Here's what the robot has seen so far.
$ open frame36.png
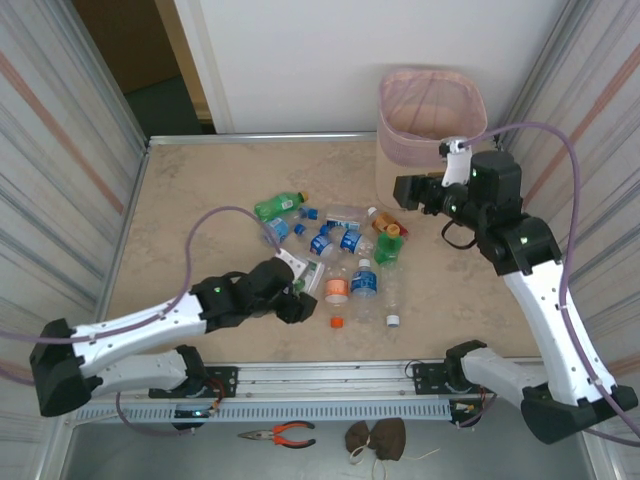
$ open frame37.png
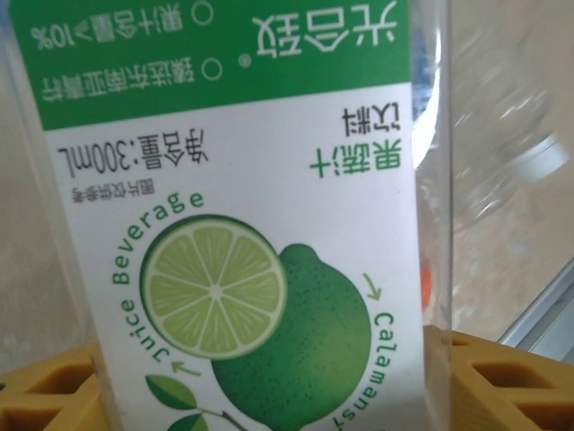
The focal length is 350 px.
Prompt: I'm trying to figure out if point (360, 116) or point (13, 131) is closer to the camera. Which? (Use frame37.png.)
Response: Point (360, 116).

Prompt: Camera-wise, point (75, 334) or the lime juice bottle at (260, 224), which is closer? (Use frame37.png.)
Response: The lime juice bottle at (260, 224).

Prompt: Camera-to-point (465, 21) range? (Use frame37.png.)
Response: Approximately 22.6 centimetres.

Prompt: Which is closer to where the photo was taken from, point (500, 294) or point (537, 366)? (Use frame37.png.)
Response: Point (537, 366).

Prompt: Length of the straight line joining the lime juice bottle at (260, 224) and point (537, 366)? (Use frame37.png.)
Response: Approximately 6.0 centimetres.

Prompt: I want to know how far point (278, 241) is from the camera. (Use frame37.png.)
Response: Approximately 5.1 centimetres.

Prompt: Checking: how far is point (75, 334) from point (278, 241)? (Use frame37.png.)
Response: Approximately 19.5 centimetres.

